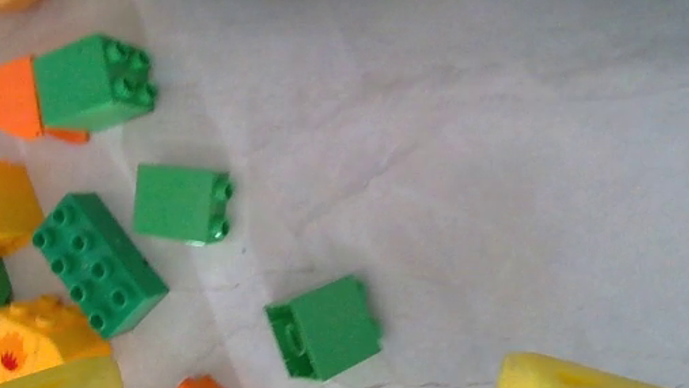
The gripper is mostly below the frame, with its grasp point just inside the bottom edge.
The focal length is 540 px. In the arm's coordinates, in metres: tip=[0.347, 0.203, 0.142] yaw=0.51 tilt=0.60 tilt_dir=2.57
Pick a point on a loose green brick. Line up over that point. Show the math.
Loose green brick: at (326, 326)
Where the gripper would land: (404, 286)
Error right in the image ~ -0.027 m
Error up in the image ~ -0.013 m
Image right, in the arm's axes = (cos(yaw), sin(yaw)) = (cos(0.51), sin(0.51)) = (0.873, 0.488)
Image up, in the arm's axes = (-sin(yaw), cos(yaw)) = (-0.488, 0.873)
Move = error right * image right + error up * image up = -0.027 * (0.873, 0.488) + (-0.013) * (-0.488, 0.873) = (-0.017, -0.025) m
Goal = tip + move = (0.347, 0.203) + (-0.017, -0.025) = (0.330, 0.178) m
Length of the move = sqrt((-0.017)**2 + (-0.025)**2) = 0.030 m
Lined up before moving (within 0.02 m)? 0.030 >= 0.02, so no
